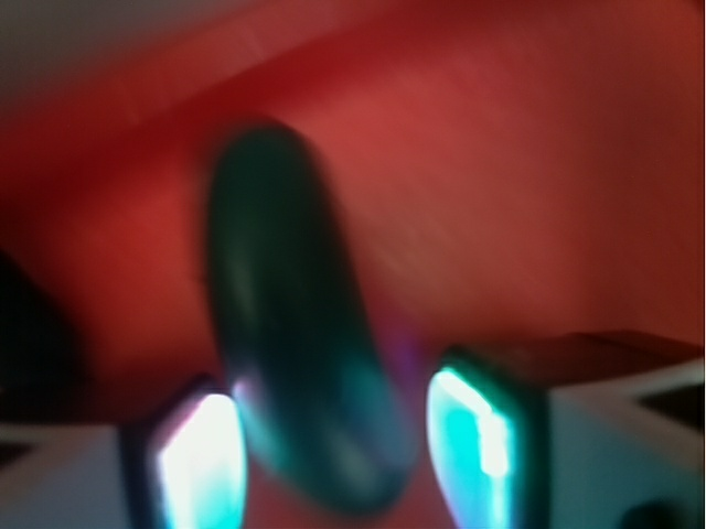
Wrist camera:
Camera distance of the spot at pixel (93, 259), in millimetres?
79 millimetres.
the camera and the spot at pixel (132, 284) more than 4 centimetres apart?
Yes.
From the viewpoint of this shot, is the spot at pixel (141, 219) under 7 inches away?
Yes.
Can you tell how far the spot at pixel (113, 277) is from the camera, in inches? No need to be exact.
3 inches.
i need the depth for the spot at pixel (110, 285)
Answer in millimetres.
79 millimetres.
